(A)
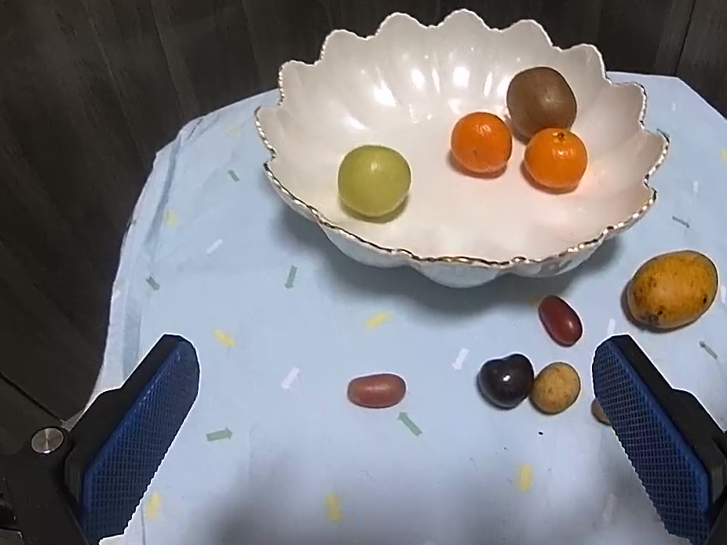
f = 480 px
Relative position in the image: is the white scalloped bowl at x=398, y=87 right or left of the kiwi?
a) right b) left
b) left
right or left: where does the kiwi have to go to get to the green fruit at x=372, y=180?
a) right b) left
b) left
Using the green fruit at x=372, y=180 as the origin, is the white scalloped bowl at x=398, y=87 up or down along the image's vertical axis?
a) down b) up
b) up
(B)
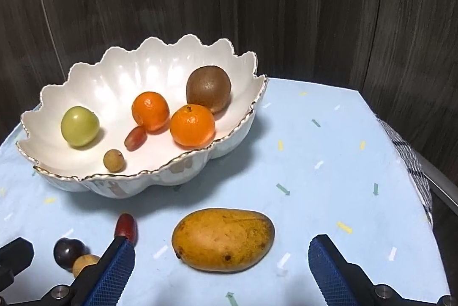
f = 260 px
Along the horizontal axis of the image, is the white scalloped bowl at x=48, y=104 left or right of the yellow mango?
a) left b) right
a) left
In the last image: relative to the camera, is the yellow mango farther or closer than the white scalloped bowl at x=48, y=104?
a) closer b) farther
a) closer
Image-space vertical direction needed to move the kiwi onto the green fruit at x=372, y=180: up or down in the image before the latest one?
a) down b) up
a) down
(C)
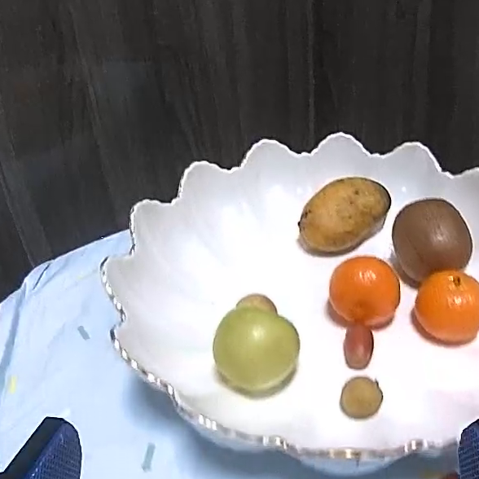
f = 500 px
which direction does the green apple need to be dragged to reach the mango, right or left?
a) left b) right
b) right
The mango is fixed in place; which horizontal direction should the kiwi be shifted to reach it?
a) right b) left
b) left
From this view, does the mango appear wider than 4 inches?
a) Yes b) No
b) No
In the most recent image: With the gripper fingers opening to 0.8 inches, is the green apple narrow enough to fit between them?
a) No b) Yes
a) No
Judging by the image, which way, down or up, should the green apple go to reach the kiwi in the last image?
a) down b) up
b) up
